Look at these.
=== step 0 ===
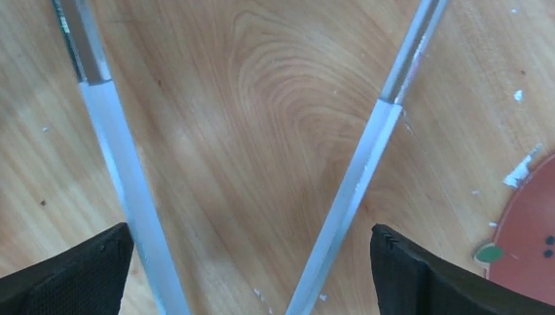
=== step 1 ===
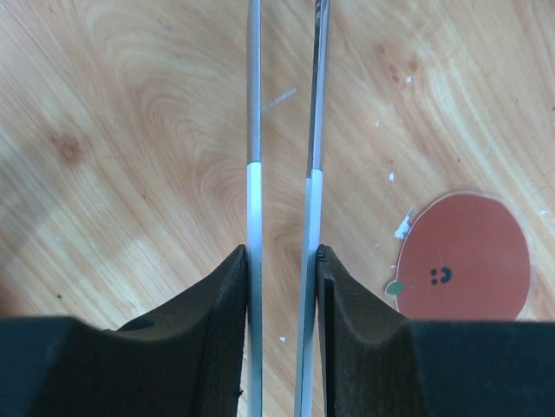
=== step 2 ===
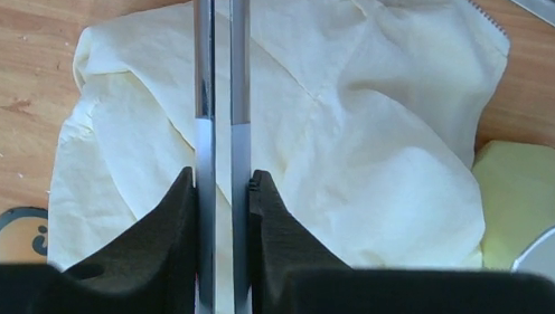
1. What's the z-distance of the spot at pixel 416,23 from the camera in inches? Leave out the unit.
10.4
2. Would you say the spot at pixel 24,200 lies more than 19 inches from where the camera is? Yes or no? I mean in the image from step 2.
no
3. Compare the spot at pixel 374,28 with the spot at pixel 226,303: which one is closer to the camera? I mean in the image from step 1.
spot at pixel 226,303
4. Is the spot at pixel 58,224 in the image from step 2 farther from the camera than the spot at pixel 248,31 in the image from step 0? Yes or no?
yes
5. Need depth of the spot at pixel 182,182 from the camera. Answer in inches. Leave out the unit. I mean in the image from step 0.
6.1
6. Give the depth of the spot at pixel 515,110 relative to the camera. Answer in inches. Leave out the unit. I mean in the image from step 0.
5.9
